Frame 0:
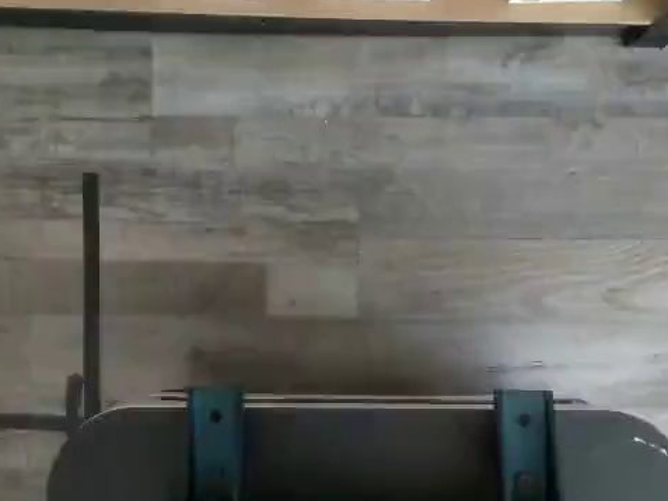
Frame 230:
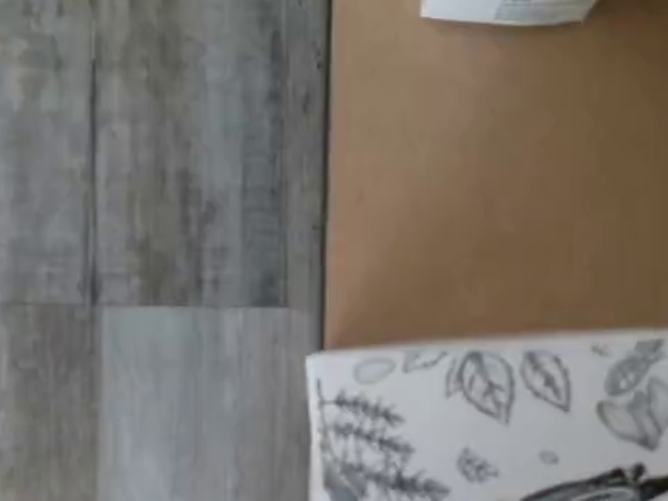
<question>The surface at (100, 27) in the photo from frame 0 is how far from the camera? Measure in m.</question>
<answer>0.998</answer>
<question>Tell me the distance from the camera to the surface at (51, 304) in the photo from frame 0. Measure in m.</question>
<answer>0.985</answer>
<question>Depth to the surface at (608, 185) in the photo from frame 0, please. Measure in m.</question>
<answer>0.995</answer>
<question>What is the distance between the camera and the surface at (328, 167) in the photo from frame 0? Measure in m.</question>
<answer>0.994</answer>
